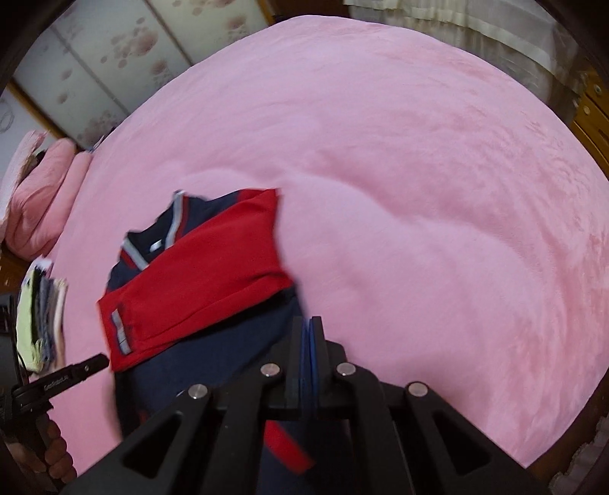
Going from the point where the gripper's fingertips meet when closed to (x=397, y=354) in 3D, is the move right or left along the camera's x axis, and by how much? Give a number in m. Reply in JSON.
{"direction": "right", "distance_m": 0.064}

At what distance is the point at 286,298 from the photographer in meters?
0.188

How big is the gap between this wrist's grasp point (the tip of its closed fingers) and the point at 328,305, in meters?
0.052

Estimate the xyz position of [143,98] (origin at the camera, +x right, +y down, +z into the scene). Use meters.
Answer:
(-1.380, -1.392, 1.245)

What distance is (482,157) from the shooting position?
17.6cm

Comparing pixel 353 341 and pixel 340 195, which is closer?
pixel 353 341

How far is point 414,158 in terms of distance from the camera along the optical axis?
7.95 inches

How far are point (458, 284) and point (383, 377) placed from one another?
91mm

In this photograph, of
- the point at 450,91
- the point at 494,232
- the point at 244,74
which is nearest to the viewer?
the point at 494,232

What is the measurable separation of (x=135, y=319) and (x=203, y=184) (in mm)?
199

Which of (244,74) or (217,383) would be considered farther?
(244,74)

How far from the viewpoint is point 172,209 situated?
27.2cm

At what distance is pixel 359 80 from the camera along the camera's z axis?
0.925ft

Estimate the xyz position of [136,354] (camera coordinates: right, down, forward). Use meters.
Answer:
(-0.203, 0.112, 0.210)

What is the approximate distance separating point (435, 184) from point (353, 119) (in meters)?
0.136

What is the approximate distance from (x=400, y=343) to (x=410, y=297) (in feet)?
0.116

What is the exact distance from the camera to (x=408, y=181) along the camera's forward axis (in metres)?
0.196

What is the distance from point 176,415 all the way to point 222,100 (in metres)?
0.555

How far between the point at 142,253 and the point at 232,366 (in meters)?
0.210

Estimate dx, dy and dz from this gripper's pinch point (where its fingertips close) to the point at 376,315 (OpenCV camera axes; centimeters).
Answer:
(5.1, 0.4, 3.5)

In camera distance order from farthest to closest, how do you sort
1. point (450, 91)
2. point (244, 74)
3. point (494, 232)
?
point (244, 74)
point (450, 91)
point (494, 232)

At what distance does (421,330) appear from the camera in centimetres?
15.0

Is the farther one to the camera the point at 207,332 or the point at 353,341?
the point at 207,332

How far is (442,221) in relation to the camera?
0.570 feet

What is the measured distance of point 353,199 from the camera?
209 millimetres

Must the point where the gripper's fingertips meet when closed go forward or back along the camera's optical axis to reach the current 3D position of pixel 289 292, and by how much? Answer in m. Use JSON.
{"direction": "forward", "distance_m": 0.061}

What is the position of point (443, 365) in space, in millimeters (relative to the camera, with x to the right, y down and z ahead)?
(100, 75, 134)
